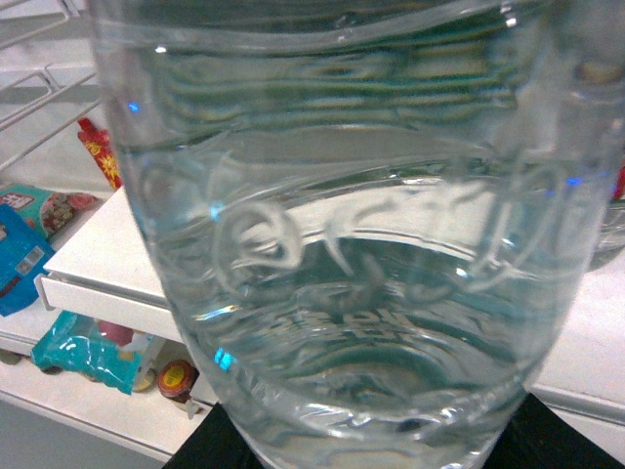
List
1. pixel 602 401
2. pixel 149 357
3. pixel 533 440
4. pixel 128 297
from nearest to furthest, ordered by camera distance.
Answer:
pixel 533 440 → pixel 602 401 → pixel 128 297 → pixel 149 357

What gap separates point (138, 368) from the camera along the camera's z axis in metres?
0.515

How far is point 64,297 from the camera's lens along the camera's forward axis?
0.330 metres

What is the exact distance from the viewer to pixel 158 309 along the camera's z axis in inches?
11.18

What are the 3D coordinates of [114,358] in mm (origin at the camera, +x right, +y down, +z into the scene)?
(-274, 154, 523)

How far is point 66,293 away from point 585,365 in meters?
0.374

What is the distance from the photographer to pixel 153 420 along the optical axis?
74.5 centimetres

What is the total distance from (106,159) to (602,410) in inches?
31.01

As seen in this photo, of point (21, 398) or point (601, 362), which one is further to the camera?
point (21, 398)

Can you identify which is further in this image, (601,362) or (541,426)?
(601,362)

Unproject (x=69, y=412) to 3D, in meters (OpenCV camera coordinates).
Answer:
(-0.515, 0.351, 0.804)

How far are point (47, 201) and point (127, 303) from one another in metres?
0.598

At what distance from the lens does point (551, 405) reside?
204 mm

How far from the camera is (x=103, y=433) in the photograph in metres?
0.760

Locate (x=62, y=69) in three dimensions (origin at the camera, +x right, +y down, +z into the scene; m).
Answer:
(-0.376, -0.256, 0.571)

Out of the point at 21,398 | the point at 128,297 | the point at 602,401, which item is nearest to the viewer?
the point at 602,401

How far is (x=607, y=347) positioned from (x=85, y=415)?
90.6 cm

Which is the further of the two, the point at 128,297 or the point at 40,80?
the point at 40,80

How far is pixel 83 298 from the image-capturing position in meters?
0.321

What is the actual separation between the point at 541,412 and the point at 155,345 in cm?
59.0

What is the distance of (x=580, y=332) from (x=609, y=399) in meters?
0.036

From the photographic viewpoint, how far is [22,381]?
0.884 m

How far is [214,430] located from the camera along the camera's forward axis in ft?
0.241
